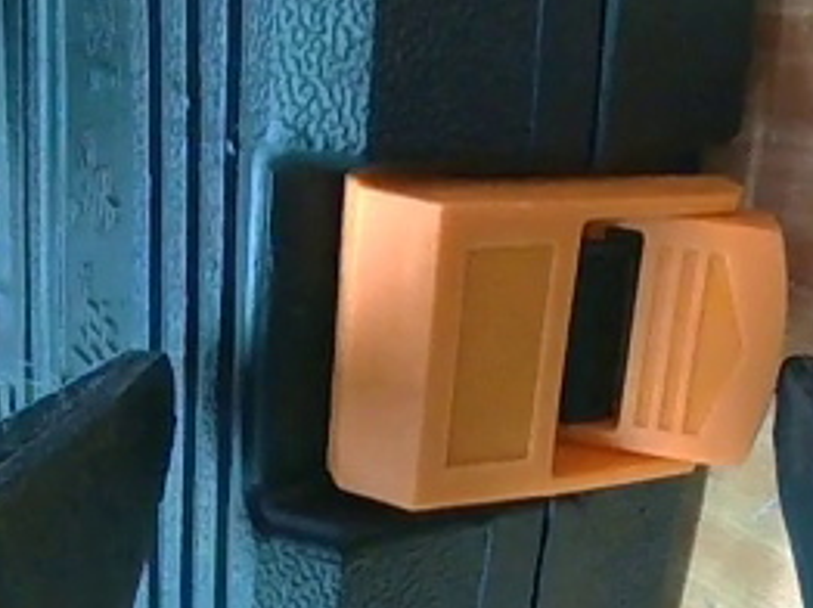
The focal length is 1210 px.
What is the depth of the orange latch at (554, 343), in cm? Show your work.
Physical span ≈ 5.0 cm
Endpoints: (337, 342), (781, 346)
Span in pixels = √((781 − 337)² + (346 − 342)²) = 444 px
Depth = focal length × physical span ÷ span in pixels = 1210 × 5.0 ÷ 444 = 13.6 cm
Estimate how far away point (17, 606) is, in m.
0.10
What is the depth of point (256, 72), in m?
0.13
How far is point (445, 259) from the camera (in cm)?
12.5
